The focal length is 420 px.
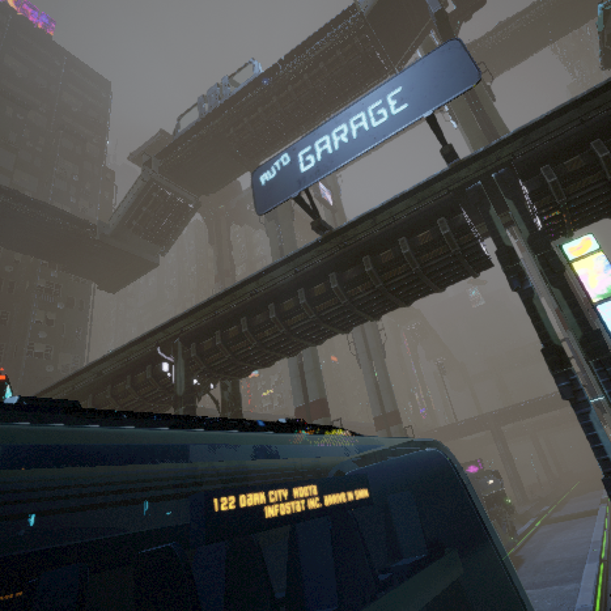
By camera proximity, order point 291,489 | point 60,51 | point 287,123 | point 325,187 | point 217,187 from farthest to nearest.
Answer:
point 60,51 > point 325,187 > point 217,187 > point 287,123 > point 291,489

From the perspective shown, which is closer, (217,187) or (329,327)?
(329,327)

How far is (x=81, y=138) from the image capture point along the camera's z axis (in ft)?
159

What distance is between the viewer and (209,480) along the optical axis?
1311 inches

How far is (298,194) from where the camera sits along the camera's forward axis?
1271cm

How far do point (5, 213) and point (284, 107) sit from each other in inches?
796

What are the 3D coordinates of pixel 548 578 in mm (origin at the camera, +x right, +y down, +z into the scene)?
(13214, 14611, 22793)

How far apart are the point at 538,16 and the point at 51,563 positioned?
50.9 m

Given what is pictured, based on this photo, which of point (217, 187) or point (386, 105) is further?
point (217, 187)

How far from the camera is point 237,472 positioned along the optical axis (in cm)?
1793

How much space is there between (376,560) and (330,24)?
2771 cm

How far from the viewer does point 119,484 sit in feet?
91.5

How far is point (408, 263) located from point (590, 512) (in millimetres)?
45921

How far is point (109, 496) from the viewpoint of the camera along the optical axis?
2737 cm

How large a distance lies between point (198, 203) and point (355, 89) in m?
17.1

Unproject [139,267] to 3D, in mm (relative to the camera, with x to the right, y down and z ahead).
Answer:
(-13945, -3460, 37038)

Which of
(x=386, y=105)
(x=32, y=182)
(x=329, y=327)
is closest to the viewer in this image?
(x=386, y=105)

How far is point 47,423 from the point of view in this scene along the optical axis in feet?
9.24

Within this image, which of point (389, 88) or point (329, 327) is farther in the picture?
point (329, 327)

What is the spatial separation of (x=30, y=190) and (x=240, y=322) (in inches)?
1517

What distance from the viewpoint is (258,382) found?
68331 mm

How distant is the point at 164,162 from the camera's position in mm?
32023

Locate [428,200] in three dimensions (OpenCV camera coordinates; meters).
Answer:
(3.96, -3.38, 12.82)
